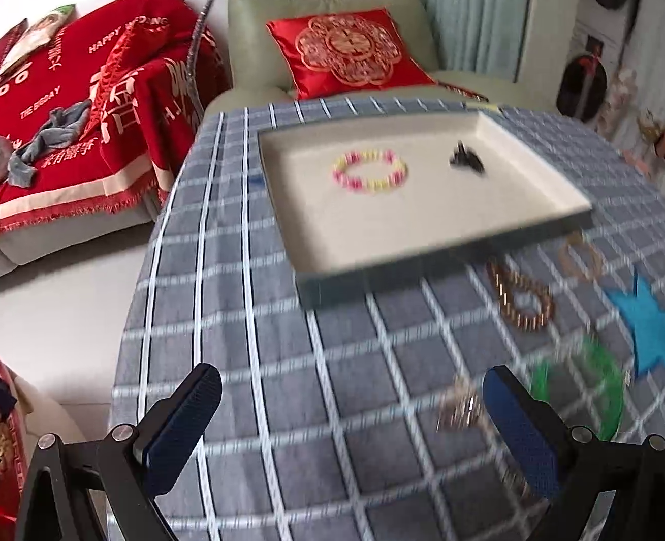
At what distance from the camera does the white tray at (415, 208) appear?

256 millimetres

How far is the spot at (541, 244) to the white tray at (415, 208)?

118 millimetres

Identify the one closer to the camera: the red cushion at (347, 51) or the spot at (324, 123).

the spot at (324, 123)

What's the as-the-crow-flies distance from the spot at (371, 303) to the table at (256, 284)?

81 millimetres

